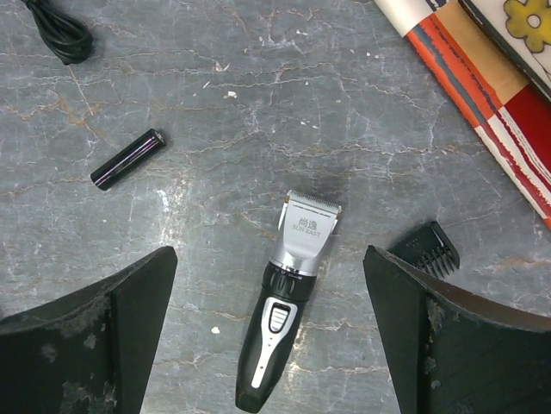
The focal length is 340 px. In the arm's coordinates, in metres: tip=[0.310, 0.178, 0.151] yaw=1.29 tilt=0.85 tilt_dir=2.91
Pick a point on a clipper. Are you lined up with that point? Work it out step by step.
Clipper: pixel (308, 219)
Going straight down, the gripper lands at: (278, 233)
Offset right in the picture ≈ 0.023 m
Offset up in the picture ≈ 0.010 m
Picture right, in the arm's axes = (cos(yaw), sin(yaw)) = (cos(1.29), sin(1.29)) = (0.277, 0.961)
Picture up, in the arm's axes = (-sin(yaw), cos(yaw)) = (-0.961, 0.277)
Move = offset right · picture right + offset up · picture up = 0.023 · (0.277, 0.961) + 0.010 · (-0.961, 0.277) = (-0.003, 0.025) m
Target = tip + move = (0.310, 0.178) + (-0.003, 0.025) = (0.307, 0.203) m
Distance to move = √((-0.003)² + 0.025²) = 0.025 m
Lined up (within 0.02 m)? 0.025 ≥ 0.02, so no
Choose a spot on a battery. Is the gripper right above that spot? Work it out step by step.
Battery: pixel (151, 141)
Going straight down, the gripper lands at: (278, 233)
Offset right in the picture ≈ -0.104 m
Offset up in the picture ≈ 0.073 m
Picture right, in the arm's axes = (cos(yaw), sin(yaw)) = (cos(1.29), sin(1.29)) = (0.277, 0.961)
Picture up, in the arm's axes = (-sin(yaw), cos(yaw)) = (-0.961, 0.277)
Move = offset right · picture right + offset up · picture up = -0.104 · (0.277, 0.961) + 0.073 · (-0.961, 0.277) = (-0.099, -0.080) m
Target = tip + move = (0.310, 0.178) + (-0.099, -0.080) = (0.211, 0.098) m
Distance to move = √((-0.099)² + (-0.080)²) = 0.127 m
Lined up (within 0.02 m)? 0.127 ≥ 0.02, so no
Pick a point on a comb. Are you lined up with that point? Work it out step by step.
Comb: pixel (425, 247)
Going straight down, the gripper lands at: (278, 233)
Offset right in the picture ≈ 0.119 m
Offset up in the picture ≈ -0.015 m
Picture right, in the arm's axes = (cos(yaw), sin(yaw)) = (cos(1.29), sin(1.29)) = (0.277, 0.961)
Picture up, in the arm's axes = (-sin(yaw), cos(yaw)) = (-0.961, 0.277)
Move = offset right · picture right + offset up · picture up = 0.119 · (0.277, 0.961) + (-0.015) · (-0.961, 0.277) = (0.047, 0.110) m
Target = tip + move = (0.310, 0.178) + (0.047, 0.110) = (0.357, 0.288) m
Distance to move = √(0.047² + 0.110²) = 0.120 m
Lined up (within 0.02 m)? 0.120 ≥ 0.02, so no
